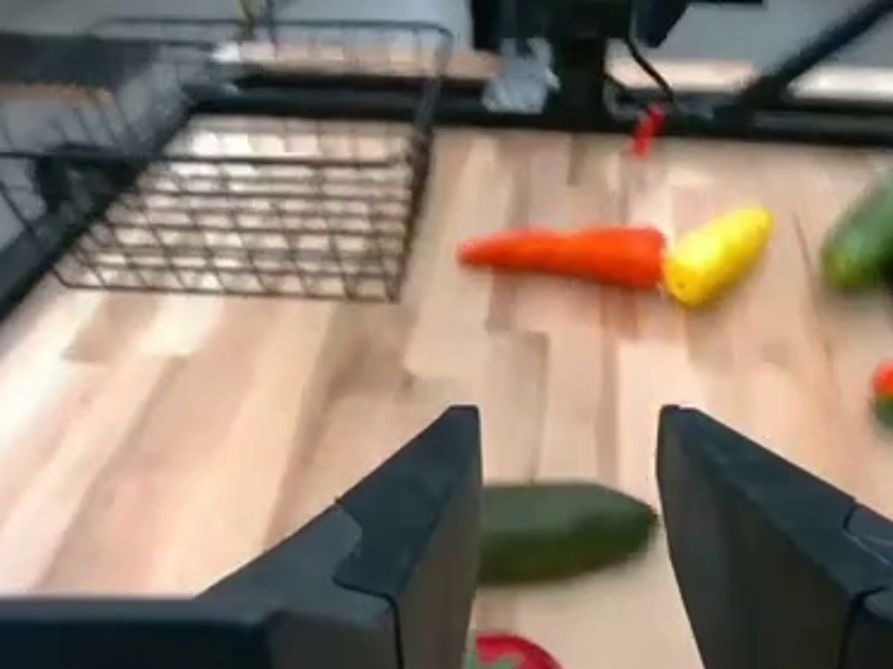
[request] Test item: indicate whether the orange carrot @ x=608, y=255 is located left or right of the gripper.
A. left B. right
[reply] B
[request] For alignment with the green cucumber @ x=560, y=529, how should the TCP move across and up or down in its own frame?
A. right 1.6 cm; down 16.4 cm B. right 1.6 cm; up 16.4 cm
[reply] A
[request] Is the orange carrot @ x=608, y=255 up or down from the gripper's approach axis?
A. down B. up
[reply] A
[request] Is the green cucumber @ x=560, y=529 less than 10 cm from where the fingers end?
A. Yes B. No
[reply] B
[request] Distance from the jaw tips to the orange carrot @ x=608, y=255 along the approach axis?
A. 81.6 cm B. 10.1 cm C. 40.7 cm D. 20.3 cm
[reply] C
